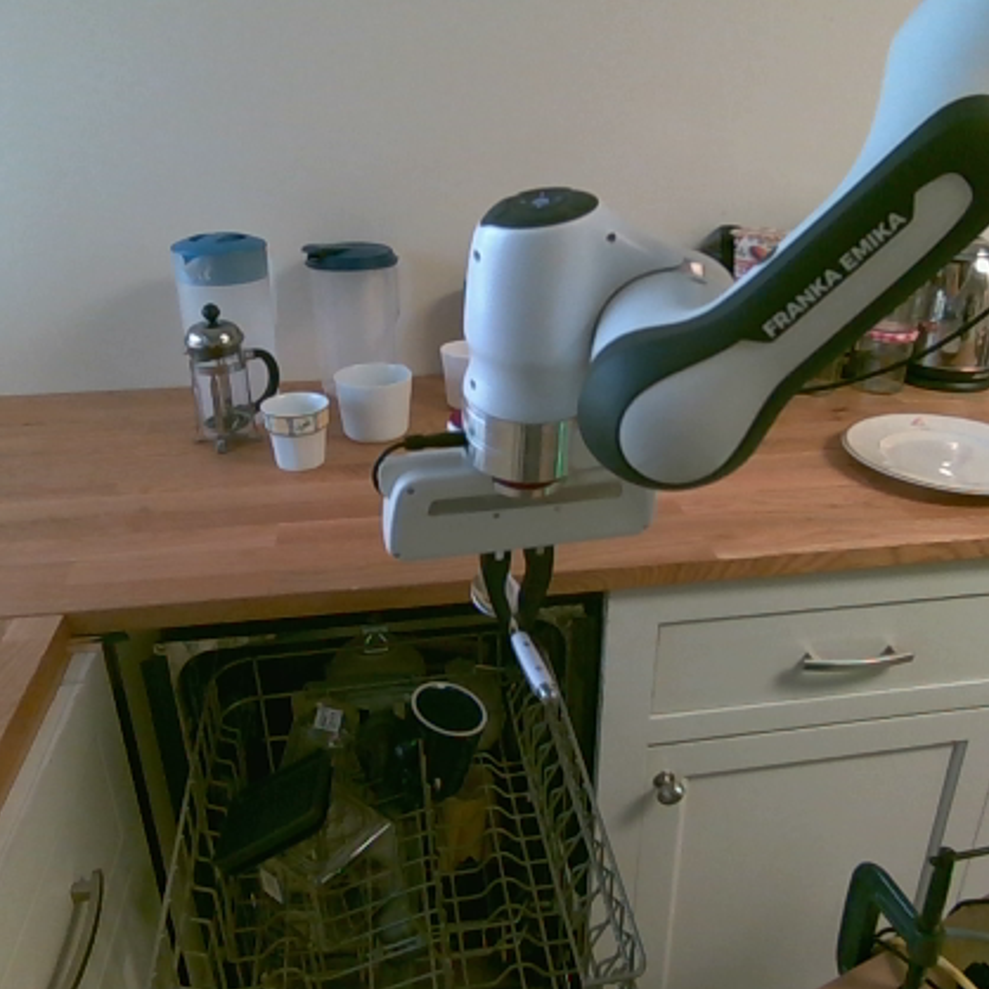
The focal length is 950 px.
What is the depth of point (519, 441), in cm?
61.1
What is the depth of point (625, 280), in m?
0.570
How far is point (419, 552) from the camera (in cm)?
68.1
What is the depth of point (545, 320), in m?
0.562
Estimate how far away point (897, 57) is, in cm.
47.5
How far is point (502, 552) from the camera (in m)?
0.705
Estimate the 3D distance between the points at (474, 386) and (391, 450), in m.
0.076
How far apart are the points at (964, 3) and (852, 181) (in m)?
0.096
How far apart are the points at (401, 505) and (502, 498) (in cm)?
7.3
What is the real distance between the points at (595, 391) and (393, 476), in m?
0.194
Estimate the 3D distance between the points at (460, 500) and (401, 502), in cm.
4.2
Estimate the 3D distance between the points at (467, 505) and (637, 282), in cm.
19.8
